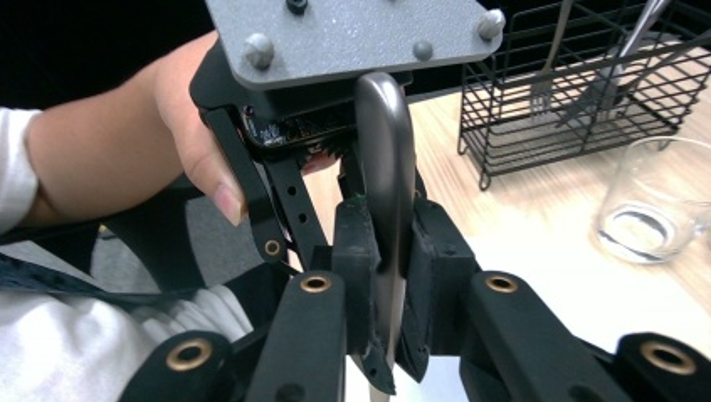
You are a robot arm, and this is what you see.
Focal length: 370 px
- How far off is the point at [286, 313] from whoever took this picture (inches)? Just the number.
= 2.5
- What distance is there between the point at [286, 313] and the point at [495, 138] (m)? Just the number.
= 0.431
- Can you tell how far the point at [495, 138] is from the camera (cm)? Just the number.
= 44.2
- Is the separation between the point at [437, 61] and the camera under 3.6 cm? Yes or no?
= No
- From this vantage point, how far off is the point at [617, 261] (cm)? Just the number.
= 31.5
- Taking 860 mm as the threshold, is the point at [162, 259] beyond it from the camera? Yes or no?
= No
